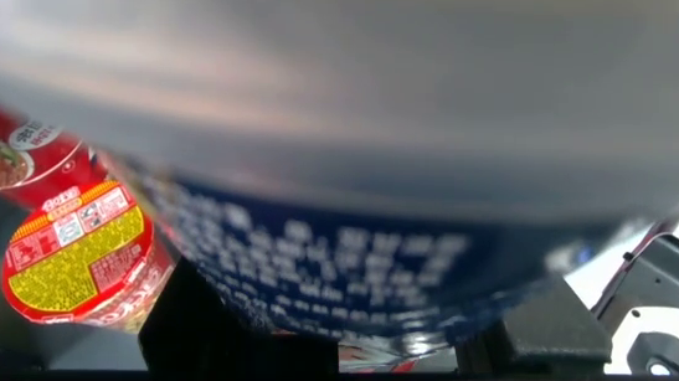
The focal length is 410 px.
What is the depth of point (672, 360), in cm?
36.4
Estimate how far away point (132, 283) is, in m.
0.244
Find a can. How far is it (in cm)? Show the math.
Pixel: (87, 263)
Edges: (82, 322), (95, 184)
Size in the image = √((95 - 82)² + (322 - 184)²) = 139 px
Physical size ≈ 9.0 cm
Distance from the camera = focal length · physical size / size in the image = 410 · 9.0 / 139 = 26.5 cm
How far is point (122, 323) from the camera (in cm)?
27.3
